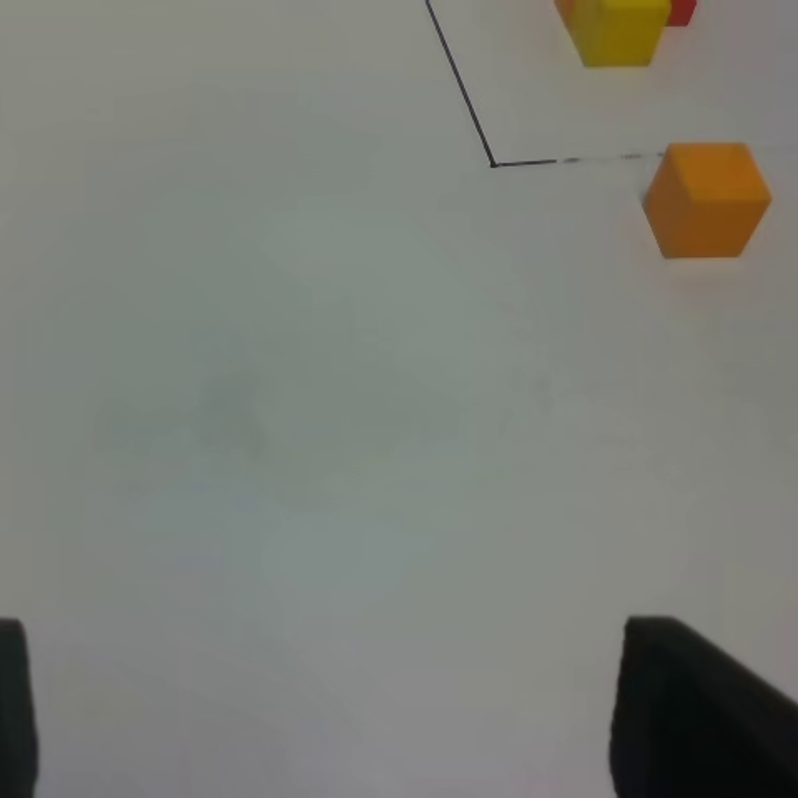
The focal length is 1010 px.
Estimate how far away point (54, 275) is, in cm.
48.3
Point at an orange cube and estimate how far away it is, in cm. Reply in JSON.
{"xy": [709, 195], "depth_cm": 47.8}
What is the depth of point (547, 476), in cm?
42.5
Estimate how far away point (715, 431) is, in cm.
44.3
